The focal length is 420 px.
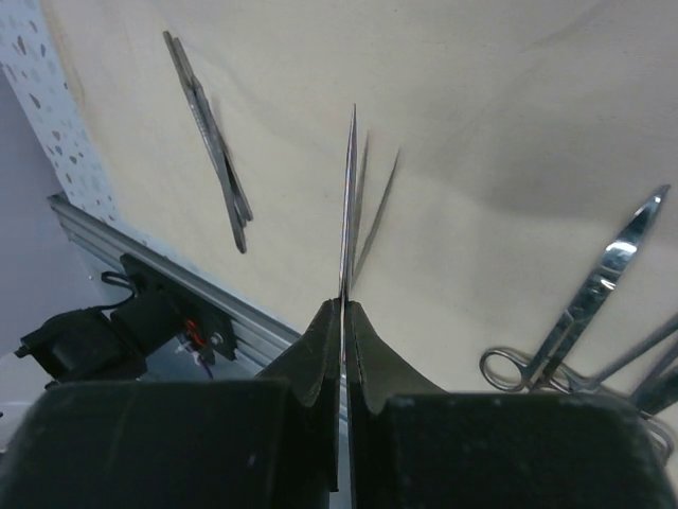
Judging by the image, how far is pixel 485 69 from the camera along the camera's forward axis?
15.6 centimetres

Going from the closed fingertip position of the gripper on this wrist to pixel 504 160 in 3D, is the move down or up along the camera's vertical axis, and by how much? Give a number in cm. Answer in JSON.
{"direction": "up", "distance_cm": 5.9}

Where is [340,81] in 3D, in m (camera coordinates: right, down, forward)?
(-0.003, -0.085, 0.197)

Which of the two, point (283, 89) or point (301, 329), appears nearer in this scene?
point (283, 89)

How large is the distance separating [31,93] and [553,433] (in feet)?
1.938

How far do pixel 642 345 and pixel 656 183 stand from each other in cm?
7.2

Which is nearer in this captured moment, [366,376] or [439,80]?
[366,376]

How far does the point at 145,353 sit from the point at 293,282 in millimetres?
236

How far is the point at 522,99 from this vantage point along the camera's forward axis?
0.153 m

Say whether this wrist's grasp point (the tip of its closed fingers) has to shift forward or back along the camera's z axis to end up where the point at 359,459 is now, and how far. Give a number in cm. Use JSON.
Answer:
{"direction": "back", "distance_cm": 9.2}

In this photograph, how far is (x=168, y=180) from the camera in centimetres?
35.2

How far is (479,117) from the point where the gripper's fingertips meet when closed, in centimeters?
9.4

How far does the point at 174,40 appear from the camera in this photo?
0.837 feet

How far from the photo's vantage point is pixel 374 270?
251 millimetres

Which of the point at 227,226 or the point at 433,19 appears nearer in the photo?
the point at 433,19

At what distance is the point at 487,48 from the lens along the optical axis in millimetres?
151

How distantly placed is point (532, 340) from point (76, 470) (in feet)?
0.693

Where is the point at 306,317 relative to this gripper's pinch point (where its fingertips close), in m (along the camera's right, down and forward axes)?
(-0.031, 0.027, 0.180)

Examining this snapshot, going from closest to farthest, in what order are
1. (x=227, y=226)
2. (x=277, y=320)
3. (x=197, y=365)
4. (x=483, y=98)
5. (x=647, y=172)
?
(x=647, y=172) < (x=483, y=98) < (x=227, y=226) < (x=277, y=320) < (x=197, y=365)

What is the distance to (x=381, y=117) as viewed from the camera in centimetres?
19.3

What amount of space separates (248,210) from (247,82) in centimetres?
9.4

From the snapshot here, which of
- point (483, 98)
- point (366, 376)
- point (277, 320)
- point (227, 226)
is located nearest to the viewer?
point (366, 376)

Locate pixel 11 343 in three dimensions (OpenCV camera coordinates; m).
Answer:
(-0.519, 0.126, 0.635)

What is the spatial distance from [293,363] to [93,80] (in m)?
0.364

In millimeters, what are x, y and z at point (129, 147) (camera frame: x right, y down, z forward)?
(-193, -100, 366)

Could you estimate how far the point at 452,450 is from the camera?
3.0 centimetres

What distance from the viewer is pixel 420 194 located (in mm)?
203
